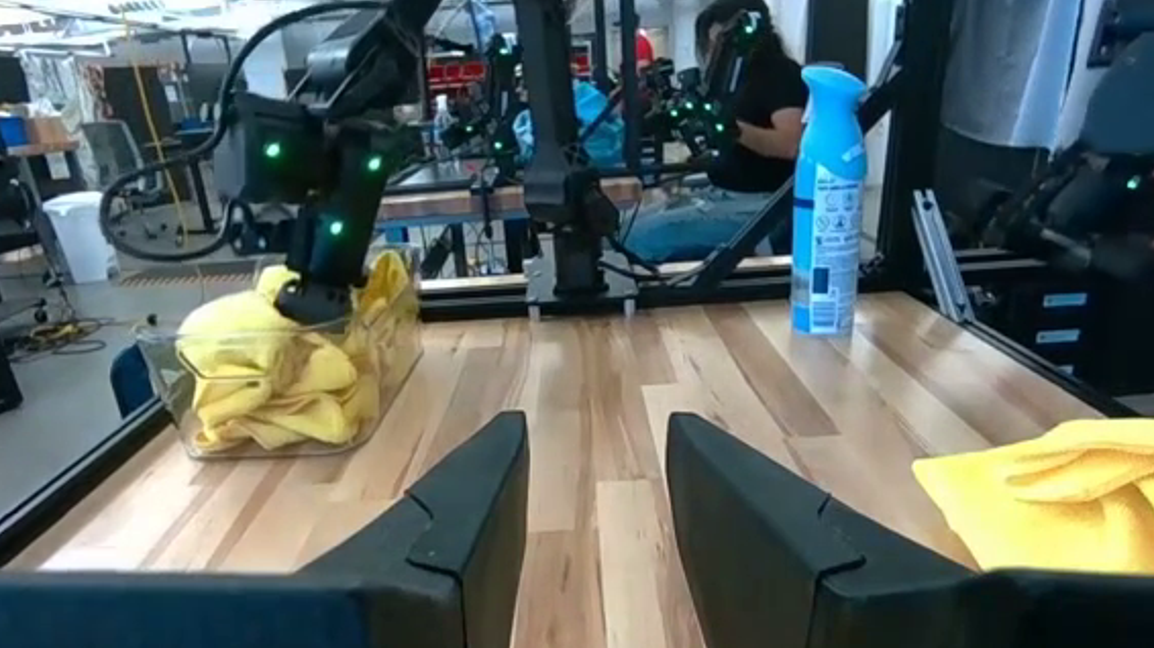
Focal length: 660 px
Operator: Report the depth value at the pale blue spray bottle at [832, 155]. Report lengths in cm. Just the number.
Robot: 56.6
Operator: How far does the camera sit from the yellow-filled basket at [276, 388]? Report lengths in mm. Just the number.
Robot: 485
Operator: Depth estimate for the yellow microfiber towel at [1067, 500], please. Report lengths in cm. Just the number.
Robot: 31.7
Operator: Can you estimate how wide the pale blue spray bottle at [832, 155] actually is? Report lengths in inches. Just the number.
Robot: 2.2
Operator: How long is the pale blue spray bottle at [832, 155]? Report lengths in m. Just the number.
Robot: 0.237
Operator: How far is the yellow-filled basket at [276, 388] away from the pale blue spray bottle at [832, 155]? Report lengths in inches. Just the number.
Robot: 19.4
